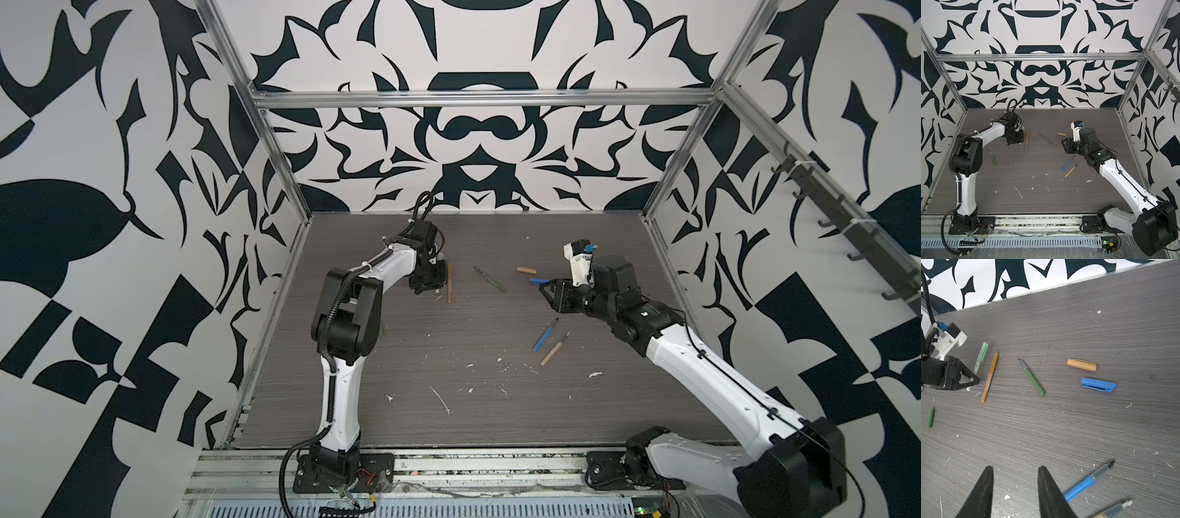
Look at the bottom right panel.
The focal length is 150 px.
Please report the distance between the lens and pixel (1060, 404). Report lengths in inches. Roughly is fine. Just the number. 12
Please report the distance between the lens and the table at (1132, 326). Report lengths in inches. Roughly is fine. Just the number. 14
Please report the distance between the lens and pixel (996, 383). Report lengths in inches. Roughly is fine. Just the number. 15
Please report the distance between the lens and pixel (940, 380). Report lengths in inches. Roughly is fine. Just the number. 10
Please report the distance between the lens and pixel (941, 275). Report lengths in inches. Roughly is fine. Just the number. 18
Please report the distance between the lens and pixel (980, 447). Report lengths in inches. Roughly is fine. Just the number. 12
